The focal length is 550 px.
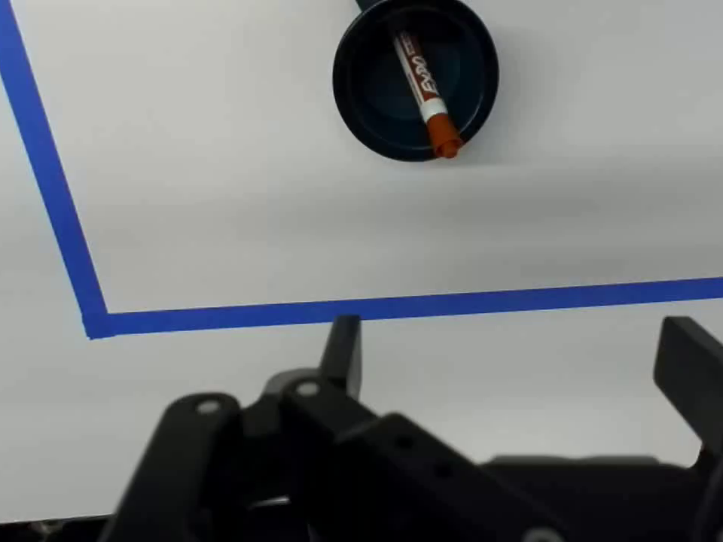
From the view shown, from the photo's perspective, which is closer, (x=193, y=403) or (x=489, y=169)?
(x=193, y=403)

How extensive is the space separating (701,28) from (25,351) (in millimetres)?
649

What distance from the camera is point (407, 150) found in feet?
1.187

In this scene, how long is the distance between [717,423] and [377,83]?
34.8 cm

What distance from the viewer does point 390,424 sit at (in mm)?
96

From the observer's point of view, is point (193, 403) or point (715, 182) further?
point (715, 182)

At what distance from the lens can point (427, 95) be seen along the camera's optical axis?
0.358m

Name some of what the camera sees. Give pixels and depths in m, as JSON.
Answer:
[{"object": "marker", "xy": [428, 94], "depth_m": 0.358}]

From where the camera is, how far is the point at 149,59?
0.424m

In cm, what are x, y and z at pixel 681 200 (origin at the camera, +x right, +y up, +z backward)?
(28.5, 6.3, -47.3)

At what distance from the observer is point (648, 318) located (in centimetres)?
53.1

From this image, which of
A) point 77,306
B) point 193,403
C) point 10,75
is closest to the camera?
point 193,403

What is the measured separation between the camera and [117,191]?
0.472m

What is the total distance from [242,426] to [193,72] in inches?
14.89

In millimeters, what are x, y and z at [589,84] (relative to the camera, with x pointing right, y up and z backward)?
(181, 148, -428)

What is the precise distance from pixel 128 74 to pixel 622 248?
43.9cm

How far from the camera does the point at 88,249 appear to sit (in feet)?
1.631

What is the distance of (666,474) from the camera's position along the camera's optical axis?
0.089 meters
